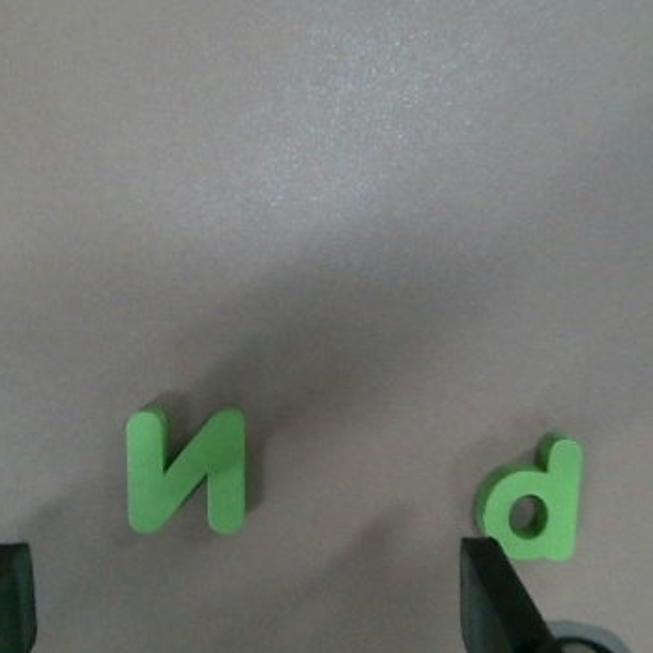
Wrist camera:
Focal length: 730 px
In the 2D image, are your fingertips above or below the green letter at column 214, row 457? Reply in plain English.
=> In the 2D image, the fingertips are below the green letter at column 214, row 457.
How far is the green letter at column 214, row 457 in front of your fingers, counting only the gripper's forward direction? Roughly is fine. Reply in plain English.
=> It's 1 in.
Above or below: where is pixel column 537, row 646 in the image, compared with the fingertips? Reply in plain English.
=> Pixel column 537, row 646 appears below the fingertips in the image.
